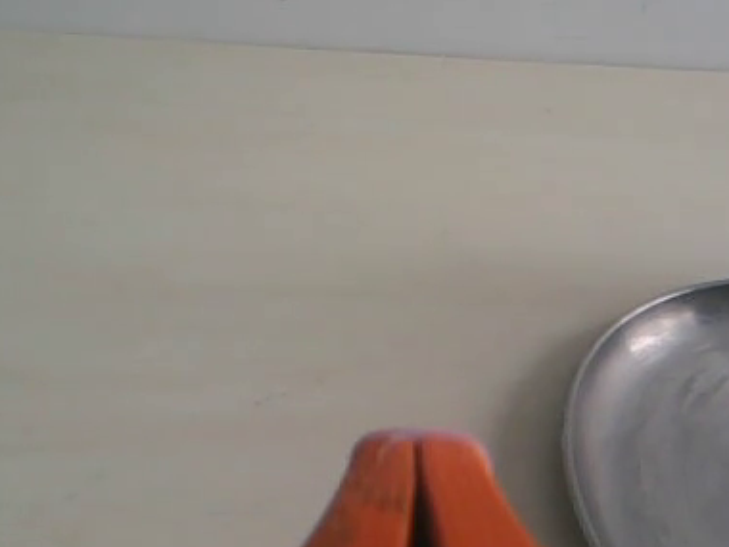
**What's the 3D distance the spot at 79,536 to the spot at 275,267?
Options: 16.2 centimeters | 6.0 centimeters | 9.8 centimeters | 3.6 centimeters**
16.2 centimeters

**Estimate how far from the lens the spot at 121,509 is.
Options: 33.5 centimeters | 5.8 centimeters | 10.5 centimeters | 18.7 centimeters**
33.5 centimeters

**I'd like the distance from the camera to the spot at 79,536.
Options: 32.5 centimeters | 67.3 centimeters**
32.5 centimeters

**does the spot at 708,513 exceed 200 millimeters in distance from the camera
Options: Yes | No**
Yes

